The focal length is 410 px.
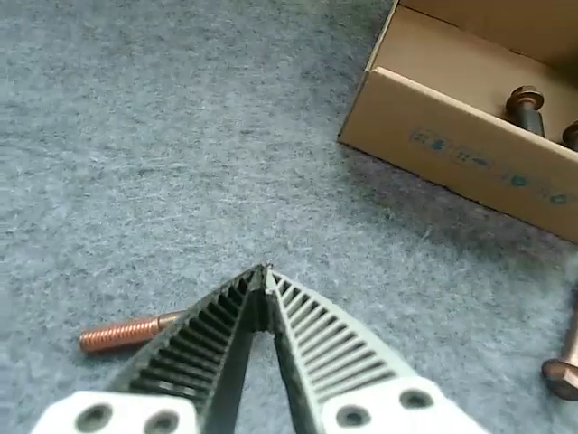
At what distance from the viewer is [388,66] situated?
0.875 feet

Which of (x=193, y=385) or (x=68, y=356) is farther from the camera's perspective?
(x=68, y=356)

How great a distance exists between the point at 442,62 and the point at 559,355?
0.191 m

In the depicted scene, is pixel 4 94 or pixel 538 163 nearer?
pixel 538 163

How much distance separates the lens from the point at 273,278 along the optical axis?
0.126 m

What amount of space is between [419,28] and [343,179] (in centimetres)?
14.5

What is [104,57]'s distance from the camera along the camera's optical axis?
23.8 cm

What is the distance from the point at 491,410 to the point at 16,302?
20.6 cm

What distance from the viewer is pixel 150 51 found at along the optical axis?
9.69 inches

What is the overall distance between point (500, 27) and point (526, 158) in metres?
0.150

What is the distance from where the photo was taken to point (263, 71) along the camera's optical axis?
25.3 centimetres

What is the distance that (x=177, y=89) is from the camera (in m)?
0.235

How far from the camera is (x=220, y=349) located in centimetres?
9.6

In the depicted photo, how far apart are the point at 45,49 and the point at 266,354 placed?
8.30 inches

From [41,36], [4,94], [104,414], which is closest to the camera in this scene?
[104,414]

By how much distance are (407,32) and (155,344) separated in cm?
27.3

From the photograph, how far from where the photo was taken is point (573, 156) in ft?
0.607

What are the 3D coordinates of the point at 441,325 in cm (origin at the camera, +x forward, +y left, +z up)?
(19.3, -7.1, -5.1)

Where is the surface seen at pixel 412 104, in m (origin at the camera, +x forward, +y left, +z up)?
(0.195, -0.059, 0.053)

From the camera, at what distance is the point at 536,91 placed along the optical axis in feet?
0.829

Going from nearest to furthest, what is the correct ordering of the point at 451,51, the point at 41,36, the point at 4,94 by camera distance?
the point at 4,94 → the point at 41,36 → the point at 451,51

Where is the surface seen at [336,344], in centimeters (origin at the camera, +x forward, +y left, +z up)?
(9.6, -1.1, -3.0)

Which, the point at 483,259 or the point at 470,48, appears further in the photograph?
the point at 470,48
